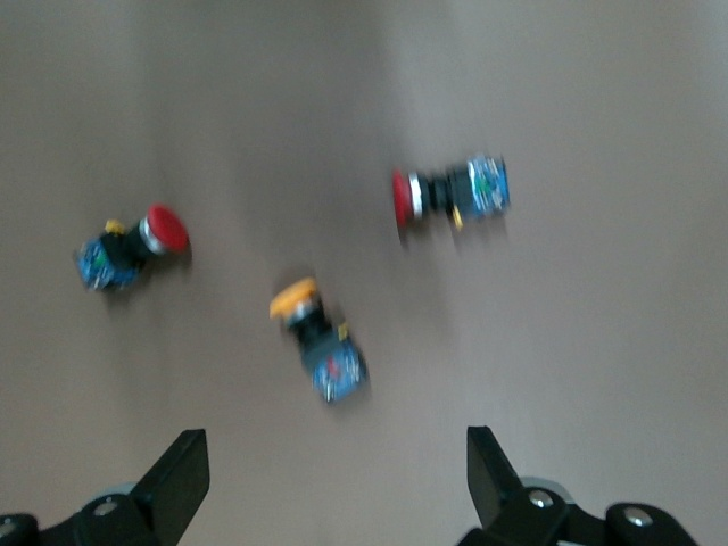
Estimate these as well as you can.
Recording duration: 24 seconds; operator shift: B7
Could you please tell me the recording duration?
24 seconds

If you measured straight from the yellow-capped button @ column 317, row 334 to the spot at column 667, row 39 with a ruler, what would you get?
The distance separating the yellow-capped button @ column 317, row 334 and the spot at column 667, row 39 is roughly 32.9 centimeters.

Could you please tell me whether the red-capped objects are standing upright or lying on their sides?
They are lying on their sides.

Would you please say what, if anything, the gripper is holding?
The gripper is not holding anything.

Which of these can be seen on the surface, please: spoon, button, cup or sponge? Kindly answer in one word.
Button

